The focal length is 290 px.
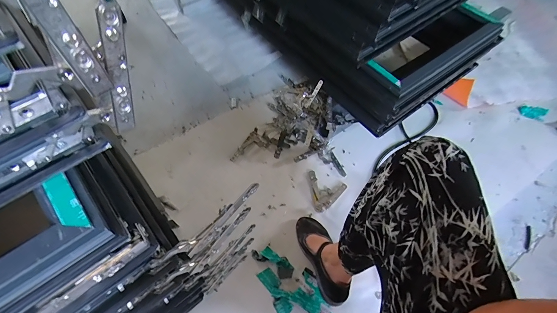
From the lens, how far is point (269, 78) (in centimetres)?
125.3

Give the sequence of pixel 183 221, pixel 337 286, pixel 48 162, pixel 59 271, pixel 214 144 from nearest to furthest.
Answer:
pixel 59 271, pixel 48 162, pixel 337 286, pixel 183 221, pixel 214 144

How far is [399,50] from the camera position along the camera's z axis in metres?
1.323

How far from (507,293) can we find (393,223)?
161 millimetres

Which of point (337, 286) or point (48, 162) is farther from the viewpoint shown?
point (337, 286)

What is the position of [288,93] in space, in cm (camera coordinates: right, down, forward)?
(4.3, -25.6, 117.5)

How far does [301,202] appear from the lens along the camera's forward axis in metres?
0.951

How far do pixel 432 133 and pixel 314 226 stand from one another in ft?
2.110

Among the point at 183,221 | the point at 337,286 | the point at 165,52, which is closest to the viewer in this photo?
the point at 337,286

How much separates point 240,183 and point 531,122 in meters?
1.119

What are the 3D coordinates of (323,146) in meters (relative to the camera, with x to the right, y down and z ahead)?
(0.161, -0.035, 1.035)

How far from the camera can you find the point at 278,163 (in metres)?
1.024

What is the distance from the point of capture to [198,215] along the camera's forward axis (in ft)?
2.977

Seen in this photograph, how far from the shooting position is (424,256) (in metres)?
0.387

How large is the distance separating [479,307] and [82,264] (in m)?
0.452

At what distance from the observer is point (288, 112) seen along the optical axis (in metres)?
1.112

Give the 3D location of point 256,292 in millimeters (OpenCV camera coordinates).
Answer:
(-60, 375, 793)

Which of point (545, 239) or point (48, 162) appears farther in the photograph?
point (545, 239)

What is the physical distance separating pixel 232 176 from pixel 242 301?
0.390 m

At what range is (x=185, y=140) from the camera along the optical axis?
1056 millimetres

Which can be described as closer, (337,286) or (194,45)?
(337,286)

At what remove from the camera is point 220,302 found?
0.770 m

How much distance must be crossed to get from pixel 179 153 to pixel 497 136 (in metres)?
1.171
